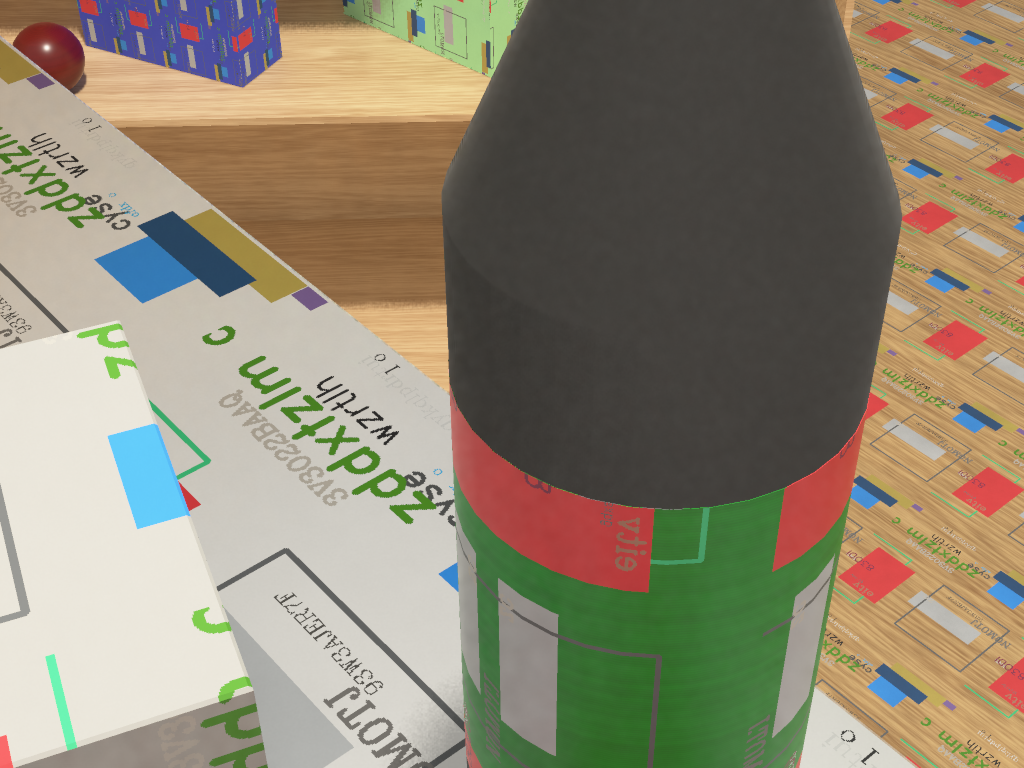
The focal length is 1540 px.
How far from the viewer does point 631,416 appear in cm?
23.8

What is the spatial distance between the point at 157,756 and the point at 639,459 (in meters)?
0.130

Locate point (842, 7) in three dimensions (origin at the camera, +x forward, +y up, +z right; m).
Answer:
(1.159, 0.284, 0.249)

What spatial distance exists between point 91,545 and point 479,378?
12.7 centimetres

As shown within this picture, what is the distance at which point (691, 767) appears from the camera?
297 millimetres

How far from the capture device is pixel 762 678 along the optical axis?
0.942 ft

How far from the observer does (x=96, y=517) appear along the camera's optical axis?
346 millimetres

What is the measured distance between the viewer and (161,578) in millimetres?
332

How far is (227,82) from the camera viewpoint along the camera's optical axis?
1239mm

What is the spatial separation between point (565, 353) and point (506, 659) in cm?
8.3

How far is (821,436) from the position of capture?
0.826ft

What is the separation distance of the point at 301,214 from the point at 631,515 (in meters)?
1.374

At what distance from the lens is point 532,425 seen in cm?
24.9

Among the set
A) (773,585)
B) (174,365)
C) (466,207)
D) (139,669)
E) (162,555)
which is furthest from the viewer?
(174,365)

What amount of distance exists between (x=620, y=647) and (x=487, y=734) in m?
0.057

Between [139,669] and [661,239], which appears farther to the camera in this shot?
[139,669]

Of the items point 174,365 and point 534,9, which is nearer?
point 534,9

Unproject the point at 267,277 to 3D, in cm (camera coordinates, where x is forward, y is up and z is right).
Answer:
(55.2, 3.8, -8.8)

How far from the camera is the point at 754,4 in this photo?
0.214m

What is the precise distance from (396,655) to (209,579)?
99 millimetres

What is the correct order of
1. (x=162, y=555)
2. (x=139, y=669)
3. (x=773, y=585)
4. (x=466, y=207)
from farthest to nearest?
(x=162, y=555)
(x=139, y=669)
(x=773, y=585)
(x=466, y=207)

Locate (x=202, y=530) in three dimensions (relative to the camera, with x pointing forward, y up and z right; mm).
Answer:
(456, -43, -92)

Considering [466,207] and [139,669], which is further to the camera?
[139,669]
